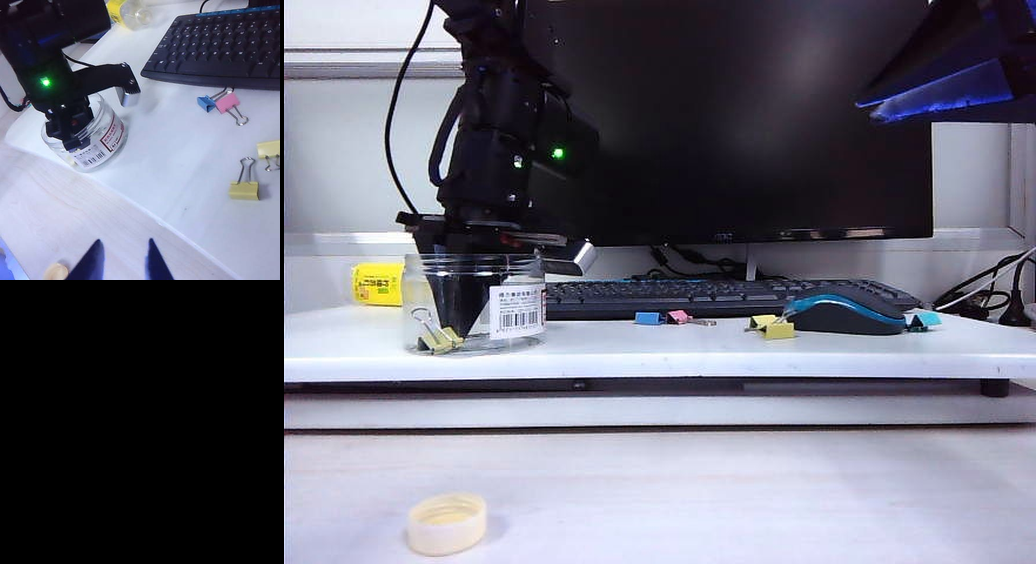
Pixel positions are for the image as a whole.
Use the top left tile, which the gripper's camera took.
**Which is more close to camera, the keyboard @ column 253, row 44 or the spot at column 219, row 232?**
Out of the keyboard @ column 253, row 44 and the spot at column 219, row 232, closest to the camera is the spot at column 219, row 232.

**please estimate depth for the box @ column 98, row 137**
The z-distance from the camera to the box @ column 98, row 137 is 34.2 cm.

**Depth to the spot at column 237, row 63, please.**
The spot at column 237, row 63 is at a depth of 34.1 cm.

**Compare the spot at column 254, row 145 with the spot at column 224, row 45: which one is closer to the camera?**
Between the spot at column 254, row 145 and the spot at column 224, row 45, the one that comes first in depth is the spot at column 254, row 145.

**Who's closer to the camera, the spot at column 52, row 41 or the spot at column 258, row 258?**
Of the spot at column 52, row 41 and the spot at column 258, row 258, the one in front from the camera's view is the spot at column 258, row 258.

**What's the depth to the spot at column 197, row 177?**
The spot at column 197, row 177 appears at a camera distance of 28.9 cm.

